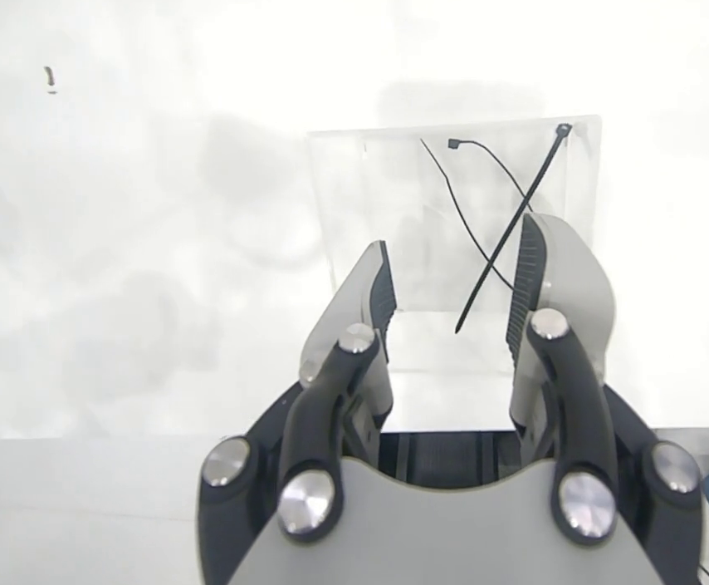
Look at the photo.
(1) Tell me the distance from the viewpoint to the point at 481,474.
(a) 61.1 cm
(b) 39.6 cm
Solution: a
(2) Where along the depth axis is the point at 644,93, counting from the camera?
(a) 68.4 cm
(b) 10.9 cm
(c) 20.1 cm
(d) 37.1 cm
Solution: b
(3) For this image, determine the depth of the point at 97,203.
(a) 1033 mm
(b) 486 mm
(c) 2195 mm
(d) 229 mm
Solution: d
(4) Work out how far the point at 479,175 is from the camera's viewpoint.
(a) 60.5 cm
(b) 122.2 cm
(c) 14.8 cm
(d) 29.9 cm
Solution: c
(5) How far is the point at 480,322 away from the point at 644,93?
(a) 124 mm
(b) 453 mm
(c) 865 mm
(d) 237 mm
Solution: a
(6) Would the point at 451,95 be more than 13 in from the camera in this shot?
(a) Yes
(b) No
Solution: b
